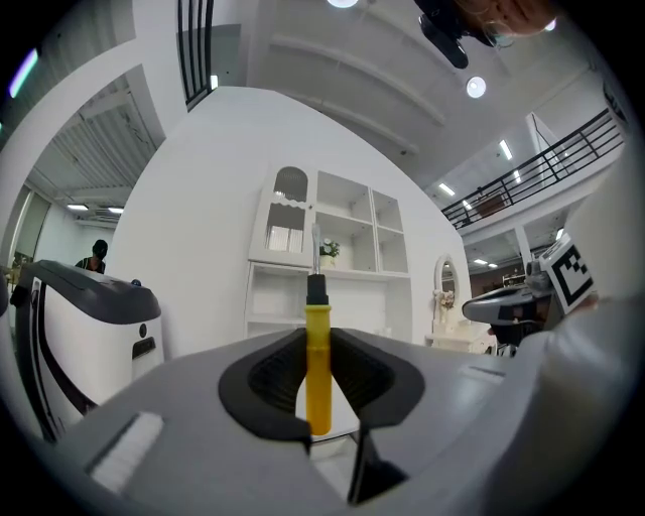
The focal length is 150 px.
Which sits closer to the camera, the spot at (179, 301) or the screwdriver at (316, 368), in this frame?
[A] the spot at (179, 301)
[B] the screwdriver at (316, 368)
B
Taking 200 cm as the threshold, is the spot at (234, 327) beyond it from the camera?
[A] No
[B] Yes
A
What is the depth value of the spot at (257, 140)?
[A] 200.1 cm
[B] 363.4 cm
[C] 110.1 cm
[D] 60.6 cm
C
